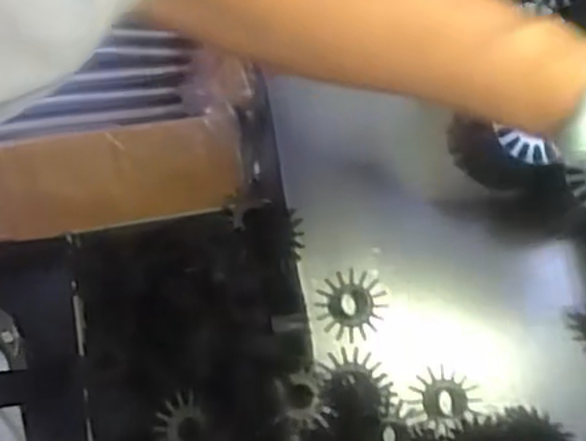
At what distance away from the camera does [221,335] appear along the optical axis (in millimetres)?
555

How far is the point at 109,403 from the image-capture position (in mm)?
576

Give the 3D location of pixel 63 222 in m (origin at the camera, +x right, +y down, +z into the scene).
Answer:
(-0.177, 0.002, 0.623)

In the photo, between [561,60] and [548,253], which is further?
[548,253]

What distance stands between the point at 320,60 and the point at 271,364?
26.1cm

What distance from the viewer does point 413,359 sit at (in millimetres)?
569

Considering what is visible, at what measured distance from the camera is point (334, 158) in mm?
597

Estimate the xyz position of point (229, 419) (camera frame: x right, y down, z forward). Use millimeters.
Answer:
(-42, 130, 543)

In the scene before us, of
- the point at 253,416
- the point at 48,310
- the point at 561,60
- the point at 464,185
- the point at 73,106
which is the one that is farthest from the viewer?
the point at 48,310

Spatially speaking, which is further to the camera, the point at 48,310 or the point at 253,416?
the point at 48,310

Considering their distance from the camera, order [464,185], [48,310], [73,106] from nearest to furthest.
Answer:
[464,185] → [73,106] → [48,310]

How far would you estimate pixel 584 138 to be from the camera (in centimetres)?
30.3

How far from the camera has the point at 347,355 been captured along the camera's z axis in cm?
57.0

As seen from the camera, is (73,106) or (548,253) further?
(73,106)

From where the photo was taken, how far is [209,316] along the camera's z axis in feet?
1.830

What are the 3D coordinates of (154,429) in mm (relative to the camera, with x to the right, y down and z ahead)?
(-93, 141, 555)

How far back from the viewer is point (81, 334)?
1.961ft

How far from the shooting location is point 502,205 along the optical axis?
58.9cm

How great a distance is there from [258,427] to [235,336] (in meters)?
0.060

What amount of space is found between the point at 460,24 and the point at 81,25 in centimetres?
14.2

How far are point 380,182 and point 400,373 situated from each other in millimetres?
134

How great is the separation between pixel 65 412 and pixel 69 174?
283 millimetres

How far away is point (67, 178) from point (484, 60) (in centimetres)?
38.2
